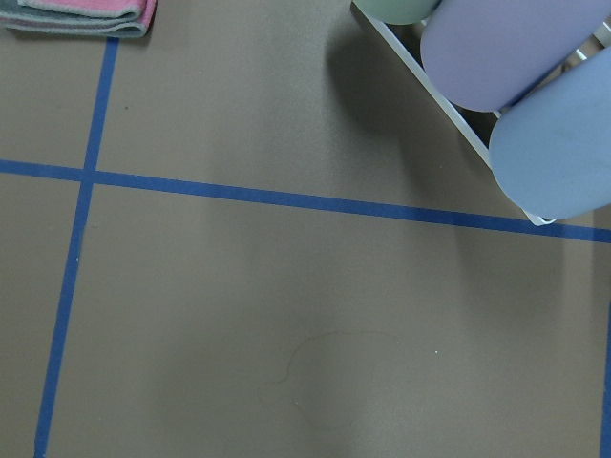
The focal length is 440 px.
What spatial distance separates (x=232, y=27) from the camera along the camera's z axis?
1.130 feet

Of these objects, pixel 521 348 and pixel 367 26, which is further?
pixel 367 26

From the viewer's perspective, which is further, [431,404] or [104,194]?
[104,194]

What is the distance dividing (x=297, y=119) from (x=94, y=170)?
16.1 cm

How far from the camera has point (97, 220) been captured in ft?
1.101

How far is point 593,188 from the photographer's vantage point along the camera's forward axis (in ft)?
0.713

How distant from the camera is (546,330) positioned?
1.038 ft

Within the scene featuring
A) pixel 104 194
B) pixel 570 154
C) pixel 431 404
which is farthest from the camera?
pixel 104 194

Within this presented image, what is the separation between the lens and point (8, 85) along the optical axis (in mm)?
347

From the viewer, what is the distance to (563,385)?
31.3cm

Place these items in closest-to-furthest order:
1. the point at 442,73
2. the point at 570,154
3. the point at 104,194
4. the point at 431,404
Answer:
1. the point at 570,154
2. the point at 442,73
3. the point at 431,404
4. the point at 104,194

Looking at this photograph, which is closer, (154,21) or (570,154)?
(570,154)

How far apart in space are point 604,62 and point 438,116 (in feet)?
0.448

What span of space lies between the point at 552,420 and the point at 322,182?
23.6 cm

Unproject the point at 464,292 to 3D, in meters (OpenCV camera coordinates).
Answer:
(0.116, 0.047, 0.321)

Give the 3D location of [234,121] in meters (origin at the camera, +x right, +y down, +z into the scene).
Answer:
(-0.055, -0.081, 0.338)

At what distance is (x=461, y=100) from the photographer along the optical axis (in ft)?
0.889

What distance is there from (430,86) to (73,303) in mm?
314

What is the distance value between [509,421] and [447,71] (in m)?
0.244

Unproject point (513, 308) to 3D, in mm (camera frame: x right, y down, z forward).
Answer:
(150, 59, 319)

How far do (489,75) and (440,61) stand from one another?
0.100 ft

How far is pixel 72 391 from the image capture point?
0.326m

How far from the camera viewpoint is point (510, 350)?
0.316 metres
